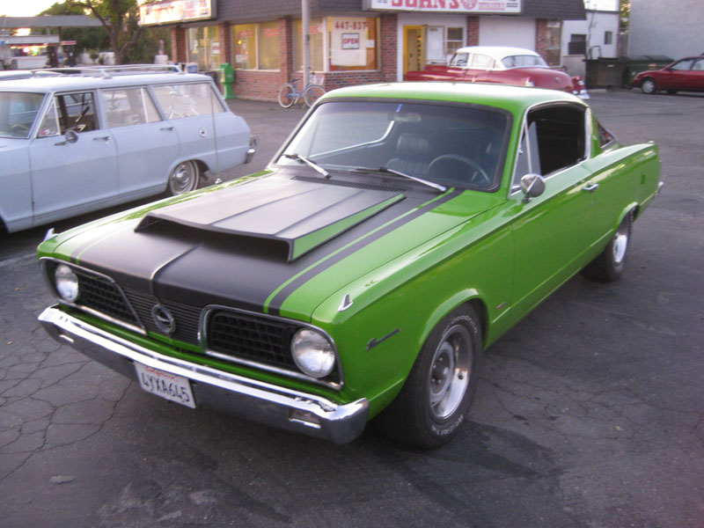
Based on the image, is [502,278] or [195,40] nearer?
[502,278]

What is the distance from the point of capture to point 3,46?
33219mm

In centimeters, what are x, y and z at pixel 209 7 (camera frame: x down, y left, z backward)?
(-903, 504, -2478)

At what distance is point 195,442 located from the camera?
3541 millimetres

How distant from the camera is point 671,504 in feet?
9.94

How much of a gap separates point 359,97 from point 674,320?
2.77 metres

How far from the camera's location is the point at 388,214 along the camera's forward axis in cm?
363

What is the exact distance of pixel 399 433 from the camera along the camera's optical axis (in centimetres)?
330

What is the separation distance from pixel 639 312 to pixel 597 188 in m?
1.06

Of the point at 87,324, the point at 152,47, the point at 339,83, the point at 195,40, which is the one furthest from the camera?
the point at 152,47

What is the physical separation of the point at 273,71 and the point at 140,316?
21873 millimetres

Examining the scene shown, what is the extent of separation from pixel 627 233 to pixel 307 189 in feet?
10.5

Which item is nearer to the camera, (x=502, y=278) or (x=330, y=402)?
(x=330, y=402)

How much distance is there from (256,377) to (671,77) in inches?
1004

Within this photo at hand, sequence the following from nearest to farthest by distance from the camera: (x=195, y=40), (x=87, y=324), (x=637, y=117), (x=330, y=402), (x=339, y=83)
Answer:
1. (x=330, y=402)
2. (x=87, y=324)
3. (x=637, y=117)
4. (x=339, y=83)
5. (x=195, y=40)

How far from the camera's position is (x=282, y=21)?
75.6ft

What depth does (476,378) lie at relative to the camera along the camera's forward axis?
3662 mm

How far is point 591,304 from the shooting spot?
17.7 ft

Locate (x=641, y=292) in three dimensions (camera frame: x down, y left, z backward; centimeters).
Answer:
(23, -233, -566)

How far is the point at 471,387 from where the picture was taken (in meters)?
3.63

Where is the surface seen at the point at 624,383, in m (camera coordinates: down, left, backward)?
(0.70, -1.61, -4.16)

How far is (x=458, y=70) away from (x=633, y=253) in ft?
45.1

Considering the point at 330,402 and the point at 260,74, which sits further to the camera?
the point at 260,74
